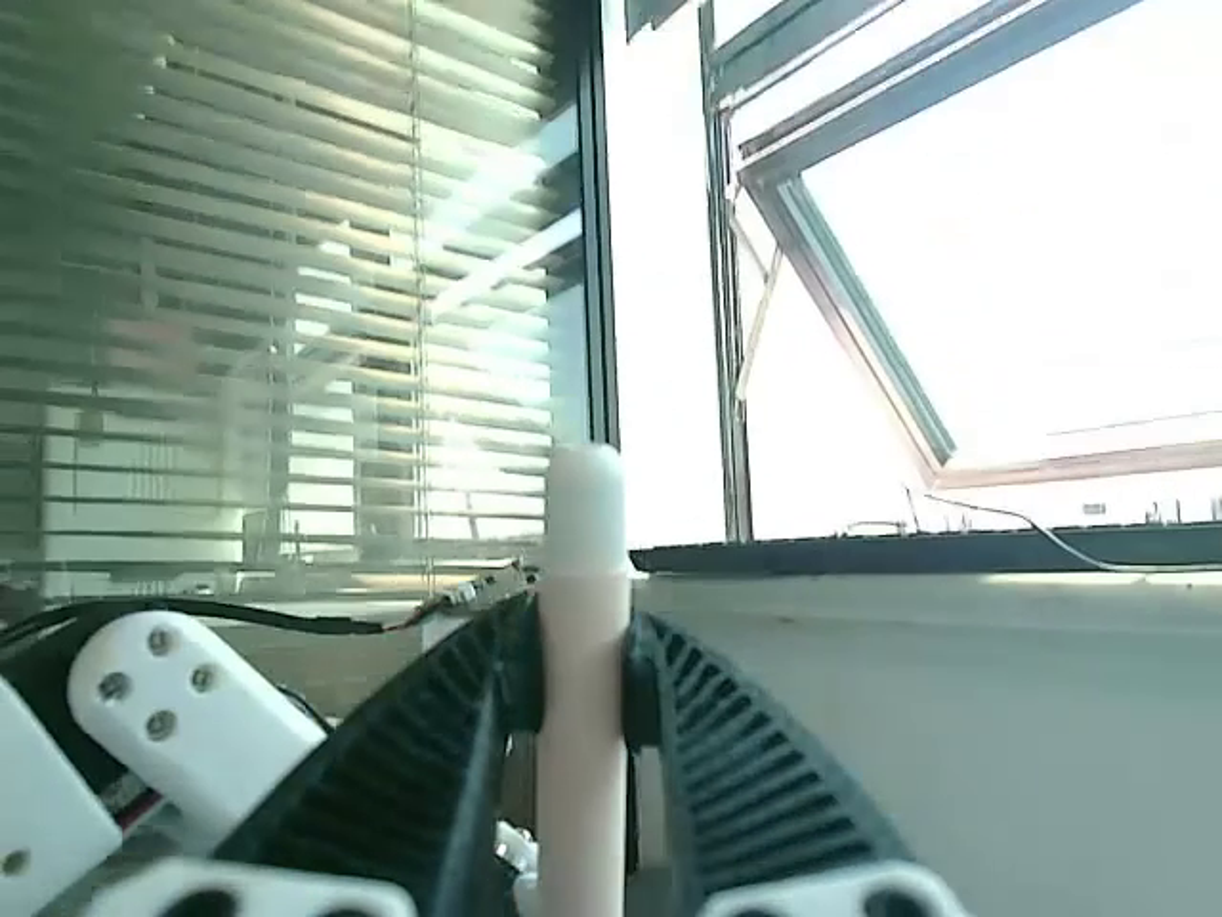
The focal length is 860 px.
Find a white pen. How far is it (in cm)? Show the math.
Location: (583, 537)
Edges: (544, 679), (620, 681)
Span in the image = √((620 - 544)² + (681 - 679)²) = 76 px
Physical span ≈ 1.1 cm
Depth = focal length · physical span / span in the image = 860 · 1.1 / 76 = 12.4 cm
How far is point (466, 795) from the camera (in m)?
0.089
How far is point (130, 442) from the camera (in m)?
0.637
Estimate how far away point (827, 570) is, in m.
0.585
